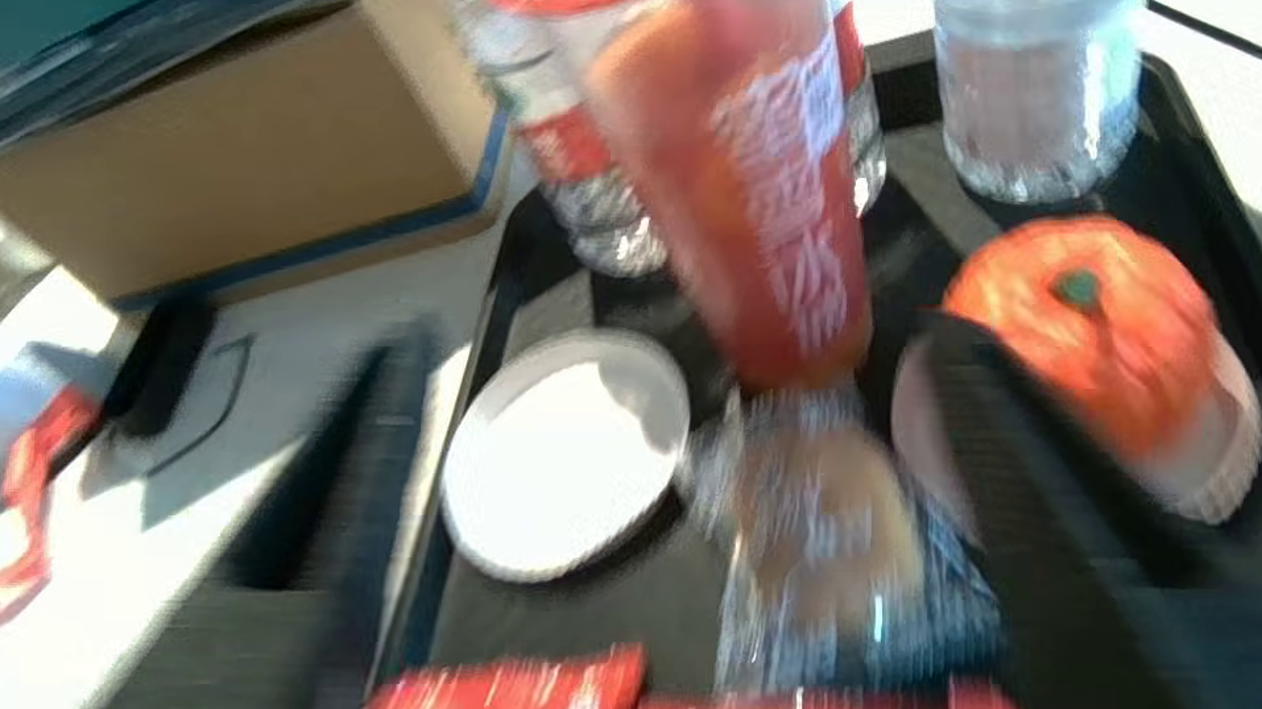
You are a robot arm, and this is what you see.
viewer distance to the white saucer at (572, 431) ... 36 cm.
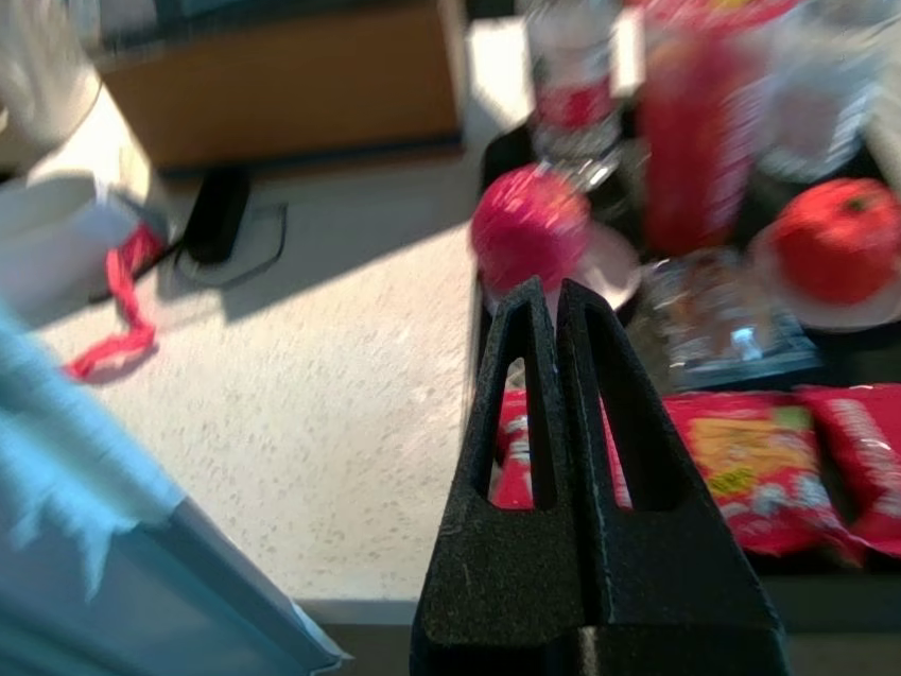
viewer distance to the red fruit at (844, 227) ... 42 cm.
